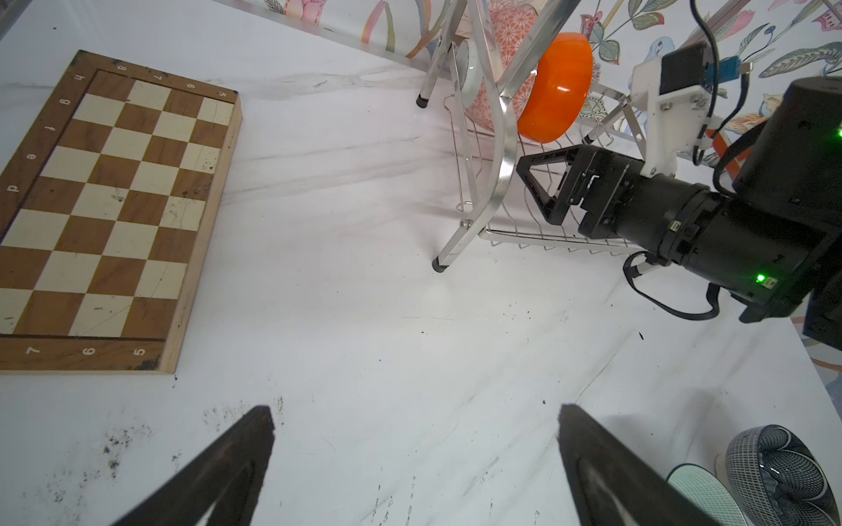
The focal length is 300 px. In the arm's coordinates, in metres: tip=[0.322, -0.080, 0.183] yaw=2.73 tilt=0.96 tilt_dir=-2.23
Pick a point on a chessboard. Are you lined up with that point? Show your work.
Chessboard: at (112, 179)
Spot straight below the gripper: (348, 414)
Offset right in the image ≈ -0.195 m
Offset up in the image ≈ 0.151 m
Image right, in the arm's axes = (cos(yaw), sin(yaw)) = (cos(2.73), sin(2.73)) = (-0.916, 0.400)
Image up, in the arm's axes = (-sin(yaw), cos(yaw)) = (-0.400, -0.916)
Move = offset right · image right + offset up · image up = -0.195 · (-0.916, 0.400) + 0.151 · (-0.400, -0.916) = (0.118, -0.216) m
New position = tip + move = (0.322, -0.080) + (0.118, -0.216) = (0.440, -0.296) m
Distance to move = √(0.118² + (-0.216)²) = 0.246 m
Lined up (within 0.02 m)? 0.246 ≥ 0.02, so no
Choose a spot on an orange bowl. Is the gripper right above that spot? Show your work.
Orange bowl: at (565, 66)
Spot straight below the gripper: (348, 414)
Offset right in the image ≈ 0.172 m
Offset up in the image ≈ 0.298 m
Image right, in the arm's axes = (cos(yaw), sin(yaw)) = (cos(2.73), sin(2.73)) = (-0.916, 0.400)
Image up, in the arm's axes = (-sin(yaw), cos(yaw)) = (-0.400, -0.916)
Move = offset right · image right + offset up · image up = 0.172 · (-0.916, 0.400) + 0.298 · (-0.400, -0.916) = (-0.277, -0.204) m
New position = tip + move = (0.322, -0.080) + (-0.277, -0.204) = (0.045, -0.284) m
Distance to move = √((-0.277)² + (-0.204)²) = 0.344 m
Lined up (within 0.02 m)? 0.344 ≥ 0.02, so no
